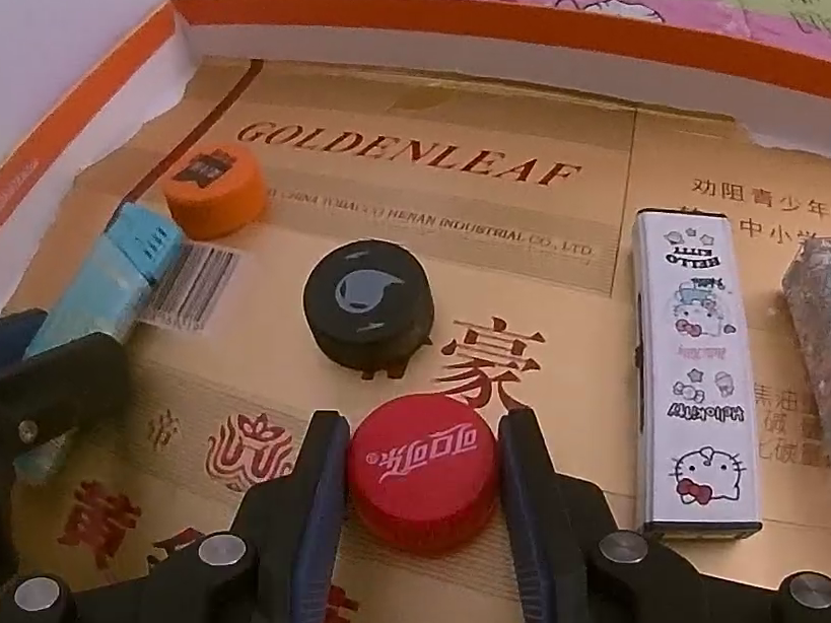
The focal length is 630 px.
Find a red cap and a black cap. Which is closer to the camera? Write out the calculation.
Red cap: at (425, 454), depth: about 11.3 cm
Black cap: at (368, 298), depth: about 13.9 cm
Comparison: 11.3 < 13.9
Closer to the camera: red cap
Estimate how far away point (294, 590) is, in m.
0.071
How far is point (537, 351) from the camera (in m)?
0.141
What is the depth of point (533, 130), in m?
0.195
